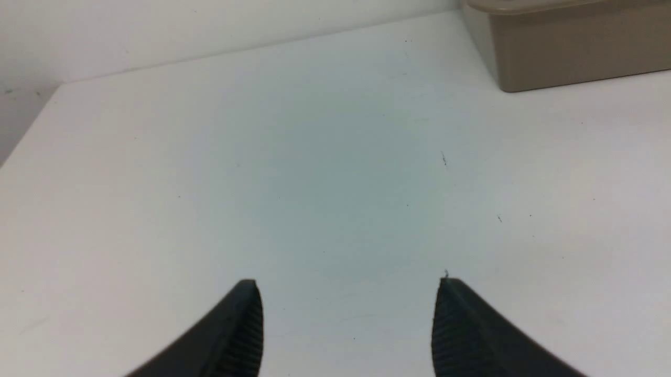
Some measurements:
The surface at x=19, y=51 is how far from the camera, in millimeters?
536 millimeters
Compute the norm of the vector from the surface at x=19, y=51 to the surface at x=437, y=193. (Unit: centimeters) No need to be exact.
50 centimeters
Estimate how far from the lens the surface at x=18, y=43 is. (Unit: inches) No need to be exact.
21 inches
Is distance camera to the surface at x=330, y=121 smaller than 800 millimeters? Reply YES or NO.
YES
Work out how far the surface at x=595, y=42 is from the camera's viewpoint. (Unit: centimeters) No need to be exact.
35 centimeters
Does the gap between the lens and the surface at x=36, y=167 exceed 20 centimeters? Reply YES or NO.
YES
